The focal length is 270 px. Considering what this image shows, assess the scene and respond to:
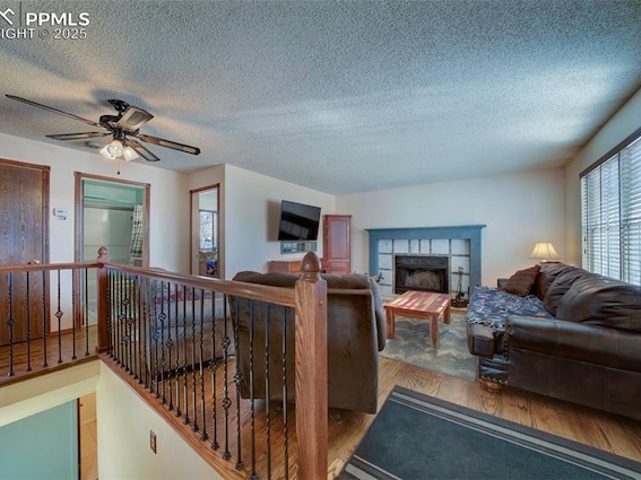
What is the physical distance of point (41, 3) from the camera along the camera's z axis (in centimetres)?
128

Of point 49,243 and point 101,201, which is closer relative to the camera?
point 49,243

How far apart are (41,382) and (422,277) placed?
5.77 m

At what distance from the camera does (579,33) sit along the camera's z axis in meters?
1.58

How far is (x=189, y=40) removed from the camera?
1.54 m

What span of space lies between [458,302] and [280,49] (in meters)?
5.10

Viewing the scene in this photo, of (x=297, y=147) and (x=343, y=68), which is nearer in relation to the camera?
(x=343, y=68)

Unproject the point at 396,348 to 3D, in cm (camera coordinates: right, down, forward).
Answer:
(86, 125, 311)

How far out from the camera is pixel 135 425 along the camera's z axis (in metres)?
2.04

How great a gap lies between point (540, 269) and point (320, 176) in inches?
140

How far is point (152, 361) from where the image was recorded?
1.93 meters

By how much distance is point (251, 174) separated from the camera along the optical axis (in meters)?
4.39

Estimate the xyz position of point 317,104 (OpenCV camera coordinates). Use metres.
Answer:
(-0.04, -1.18, 2.31)

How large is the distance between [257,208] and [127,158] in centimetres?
228

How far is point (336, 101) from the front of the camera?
2.26 metres

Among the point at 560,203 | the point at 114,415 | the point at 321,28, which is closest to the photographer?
the point at 321,28

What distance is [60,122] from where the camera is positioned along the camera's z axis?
2.53 meters

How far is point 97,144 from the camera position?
3081 millimetres

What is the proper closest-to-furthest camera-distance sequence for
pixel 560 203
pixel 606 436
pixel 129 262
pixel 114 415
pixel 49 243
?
pixel 606 436 → pixel 114 415 → pixel 49 243 → pixel 560 203 → pixel 129 262

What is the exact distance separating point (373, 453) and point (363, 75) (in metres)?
2.48

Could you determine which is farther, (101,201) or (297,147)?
(101,201)

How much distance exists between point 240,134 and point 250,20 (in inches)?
61.9

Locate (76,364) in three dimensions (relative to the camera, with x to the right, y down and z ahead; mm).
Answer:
(-2282, 1158, 2385)
